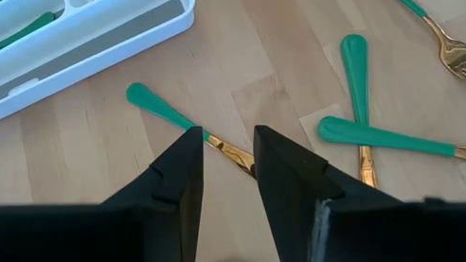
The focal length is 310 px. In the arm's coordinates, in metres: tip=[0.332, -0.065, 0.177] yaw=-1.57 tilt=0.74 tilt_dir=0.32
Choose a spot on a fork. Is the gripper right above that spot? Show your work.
Fork: pixel (414, 7)
Spot straight below the gripper: (267, 177)
Error right in the image ≈ 0.141 m
Error up in the image ≈ 0.146 m
Image right, in the arm's axes = (cos(yaw), sin(yaw)) = (cos(-1.57), sin(-1.57)) = (0.001, -1.000)
Image up, in the arm's axes = (-sin(yaw), cos(yaw)) = (1.000, 0.001)
Move = error right × image right + error up × image up = 0.141 × (0.001, -1.000) + 0.146 × (1.000, 0.001) = (0.146, -0.141) m
Goal = tip + move = (0.332, -0.065) + (0.146, -0.141) = (0.478, -0.206) m
Distance to move = √(0.146² + (-0.141)²) = 0.203 m
Lined up (within 0.02 m)? 0.203 ≥ 0.02, so no
